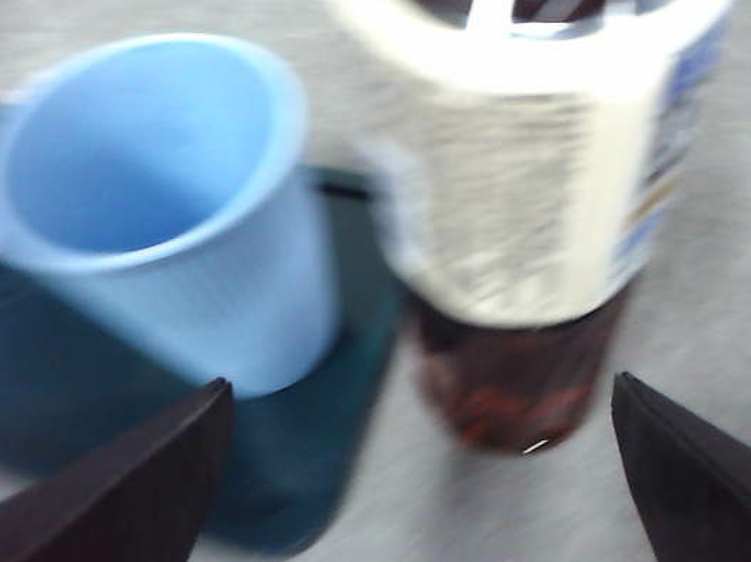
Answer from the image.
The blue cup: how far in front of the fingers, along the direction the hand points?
105 mm
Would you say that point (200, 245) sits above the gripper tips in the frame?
Yes
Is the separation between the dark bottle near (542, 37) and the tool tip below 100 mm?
Yes
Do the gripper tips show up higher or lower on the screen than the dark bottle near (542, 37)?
Lower
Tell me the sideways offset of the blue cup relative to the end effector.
Left by 95 mm
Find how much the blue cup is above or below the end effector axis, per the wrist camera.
Up by 14 mm
